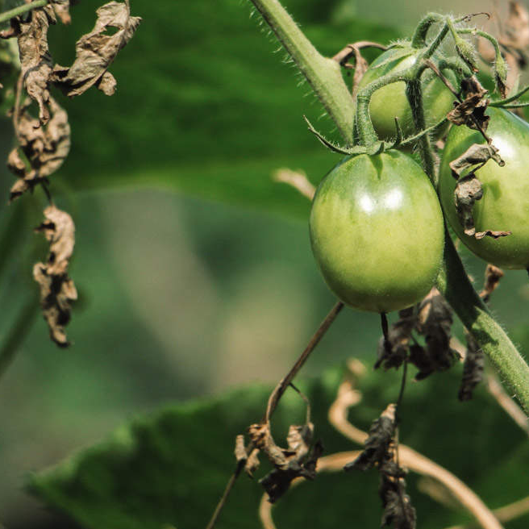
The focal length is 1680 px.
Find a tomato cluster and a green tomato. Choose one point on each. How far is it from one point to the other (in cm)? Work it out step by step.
Tomato cluster: at (413, 209), depth ≈ 39.9 cm
Green tomato: at (376, 231), depth ≈ 39.5 cm
Gap in the image plane ≈ 1.0 cm
Depth gap = 39.9 − 39.5 = 0.4 cm
Total distance = √(gap in the image plane² + depth gap²) = √(1.0² + 0.4²) = 1.1 cm
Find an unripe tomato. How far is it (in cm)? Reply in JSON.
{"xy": [512, 193], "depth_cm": 41.3}
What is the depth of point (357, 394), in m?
0.609
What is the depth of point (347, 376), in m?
0.620
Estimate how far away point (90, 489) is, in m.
0.648
